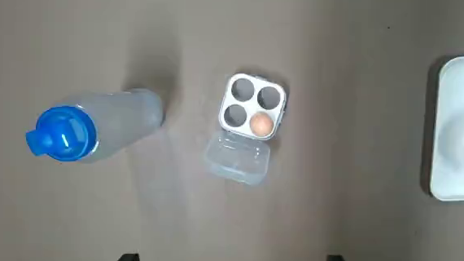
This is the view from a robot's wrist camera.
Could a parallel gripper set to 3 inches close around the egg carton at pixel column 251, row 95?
Nope
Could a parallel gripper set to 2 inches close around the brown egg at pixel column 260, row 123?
Yep
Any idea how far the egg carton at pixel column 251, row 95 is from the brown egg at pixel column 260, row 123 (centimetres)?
5.9 centimetres
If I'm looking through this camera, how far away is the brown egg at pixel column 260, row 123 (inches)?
21.2 inches
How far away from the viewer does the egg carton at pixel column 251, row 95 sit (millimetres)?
560 millimetres
